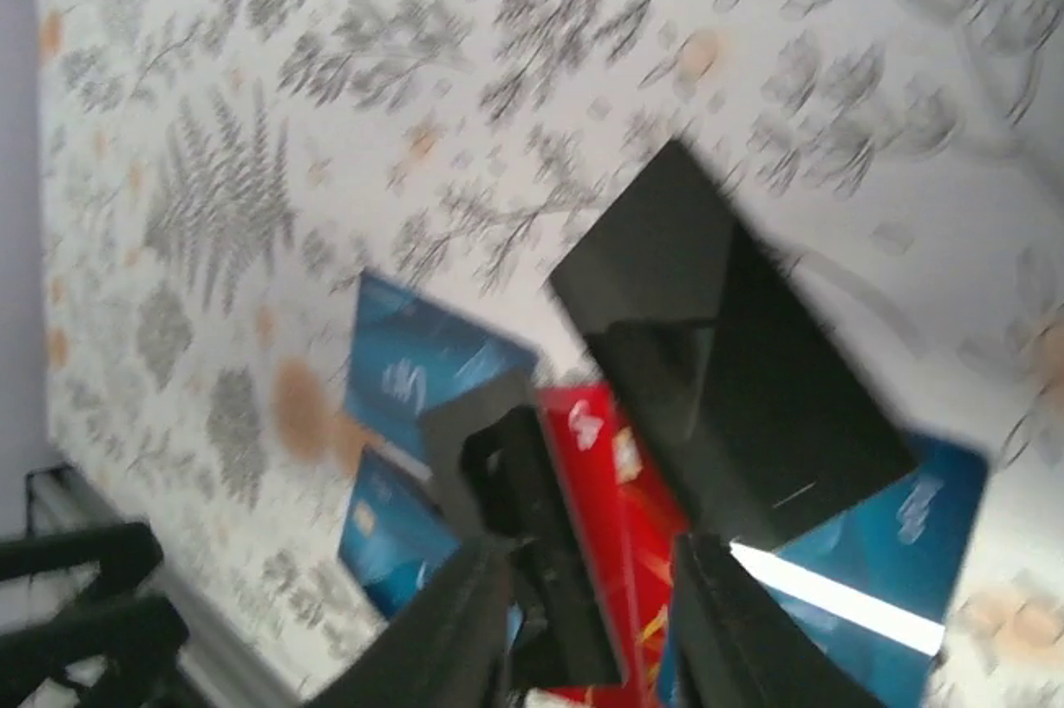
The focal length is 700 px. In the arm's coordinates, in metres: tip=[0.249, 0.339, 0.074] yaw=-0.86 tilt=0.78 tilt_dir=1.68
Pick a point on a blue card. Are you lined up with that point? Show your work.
Blue card: pixel (886, 552)
Going straight down, the gripper lands at: (796, 479)
Offset right in the picture ~ 0.018 m
Offset up in the picture ~ -0.011 m
Picture right, in the arm's axes = (cos(yaw), sin(yaw)) = (cos(-0.86), sin(-0.86)) = (0.652, -0.758)
Picture up, in the arm's axes = (-sin(yaw), cos(yaw)) = (0.758, 0.652)
Move = offset right * picture right + offset up * picture up = 0.018 * (0.652, -0.758) + (-0.011) * (0.758, 0.652) = (0.003, -0.021) m
New position = tip + move = (0.249, 0.339) + (0.003, -0.021) = (0.252, 0.318) m
Length of the move = sqrt(0.003**2 + (-0.021)**2) = 0.021 m
Lined up (within 0.02 m)? 0.021 >= 0.02, so no
